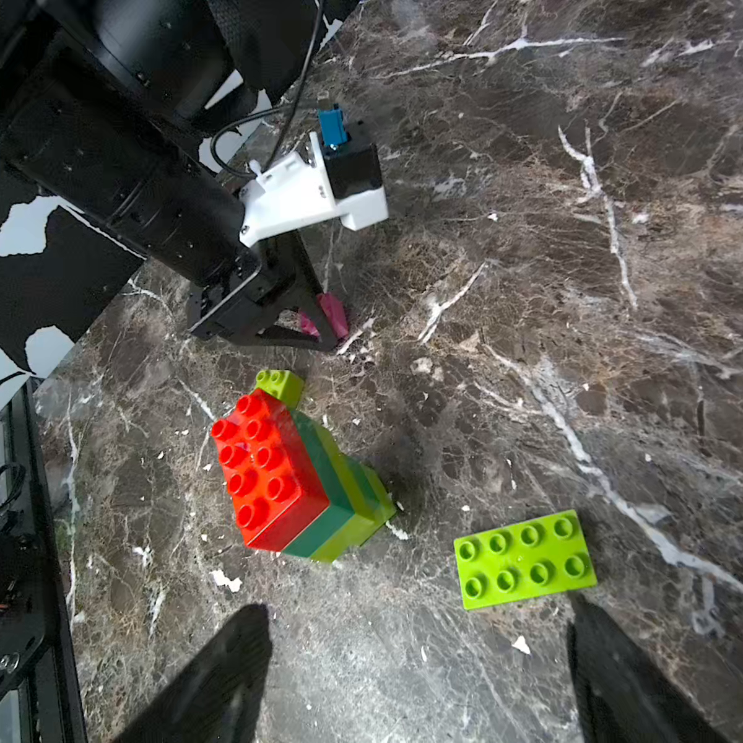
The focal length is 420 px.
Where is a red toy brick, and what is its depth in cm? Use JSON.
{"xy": [301, 490], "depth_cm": 16.9}
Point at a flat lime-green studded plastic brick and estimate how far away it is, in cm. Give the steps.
Position in the image: (525, 558)
Endpoints: (458, 573), (587, 547)
Size in pixels = sqrt((587 - 458)**2 + (573 - 547)**2) = 132 px
Actual size ~ 6.3 cm
Depth = focal length * actual size / size in pixels = 420 * 6.3 / 132 = 20.0 cm
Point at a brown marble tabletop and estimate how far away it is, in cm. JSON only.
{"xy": [727, 322], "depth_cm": 21.3}
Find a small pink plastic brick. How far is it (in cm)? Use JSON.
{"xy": [334, 308], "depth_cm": 33.2}
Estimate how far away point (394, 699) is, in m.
0.210
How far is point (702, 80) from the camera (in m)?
0.282
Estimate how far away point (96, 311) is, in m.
0.606
